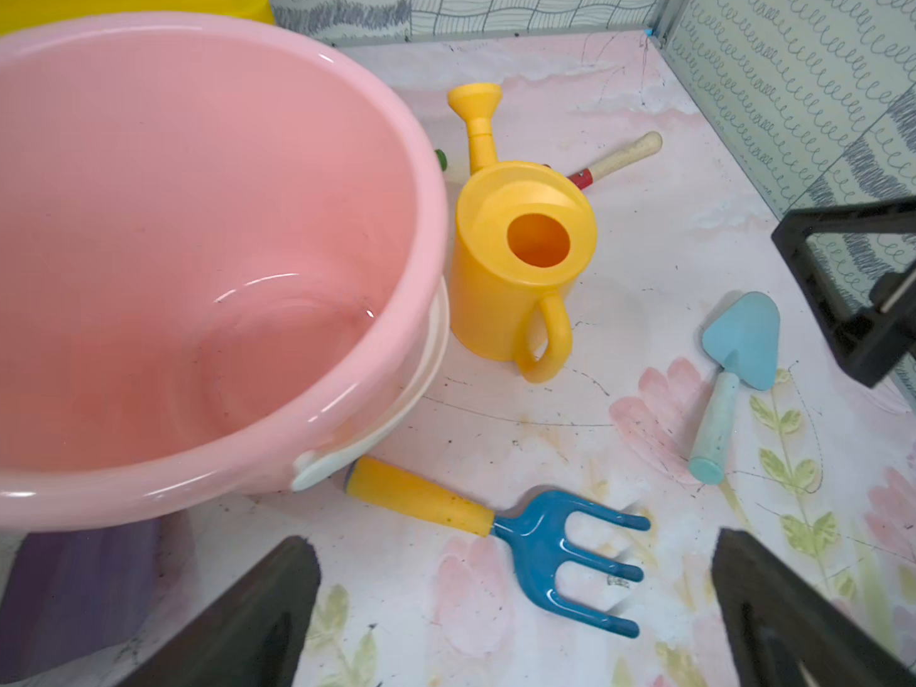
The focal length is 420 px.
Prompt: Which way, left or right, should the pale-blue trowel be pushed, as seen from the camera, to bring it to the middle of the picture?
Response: Left.

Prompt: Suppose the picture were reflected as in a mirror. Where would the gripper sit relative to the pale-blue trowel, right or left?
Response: Right.

